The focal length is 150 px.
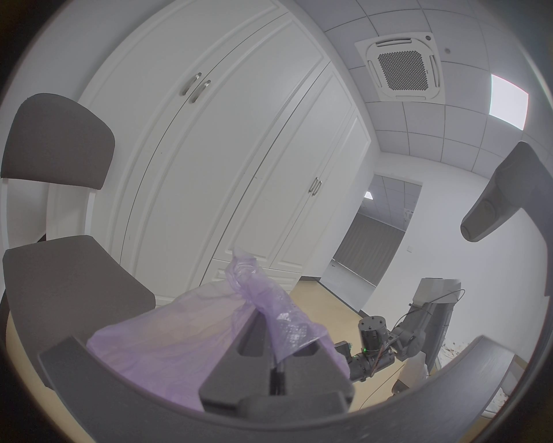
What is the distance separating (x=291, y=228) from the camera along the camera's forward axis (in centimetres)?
93.2

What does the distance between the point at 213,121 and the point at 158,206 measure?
0.39 m

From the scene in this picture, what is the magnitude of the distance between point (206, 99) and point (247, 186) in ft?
1.30

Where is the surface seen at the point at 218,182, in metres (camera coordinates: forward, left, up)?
(0.579, 0.238, 0.164)

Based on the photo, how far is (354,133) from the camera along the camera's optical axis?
94.6cm

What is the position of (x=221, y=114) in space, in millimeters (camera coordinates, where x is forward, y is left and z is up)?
(479, 208, 412)

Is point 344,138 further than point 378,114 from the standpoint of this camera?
No

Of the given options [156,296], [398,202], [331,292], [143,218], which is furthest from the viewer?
[398,202]

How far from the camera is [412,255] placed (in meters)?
1.73

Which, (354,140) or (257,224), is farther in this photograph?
(354,140)

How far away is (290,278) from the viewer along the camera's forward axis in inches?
45.04

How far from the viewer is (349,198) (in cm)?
227.5

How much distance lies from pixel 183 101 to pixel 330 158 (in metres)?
0.86

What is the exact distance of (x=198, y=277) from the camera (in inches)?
26.80

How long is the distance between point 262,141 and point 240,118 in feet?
0.46

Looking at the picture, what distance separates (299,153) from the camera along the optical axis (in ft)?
2.46

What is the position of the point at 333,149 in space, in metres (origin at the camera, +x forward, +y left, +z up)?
(0.888, -0.379, 0.479)

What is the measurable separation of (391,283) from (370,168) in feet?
6.66

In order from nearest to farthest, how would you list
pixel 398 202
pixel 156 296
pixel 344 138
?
pixel 156 296
pixel 344 138
pixel 398 202

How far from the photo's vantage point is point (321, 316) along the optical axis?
153.8cm

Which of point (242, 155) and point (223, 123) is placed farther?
point (242, 155)

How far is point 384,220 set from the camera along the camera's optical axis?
5.57 metres

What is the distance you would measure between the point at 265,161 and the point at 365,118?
233.0 centimetres
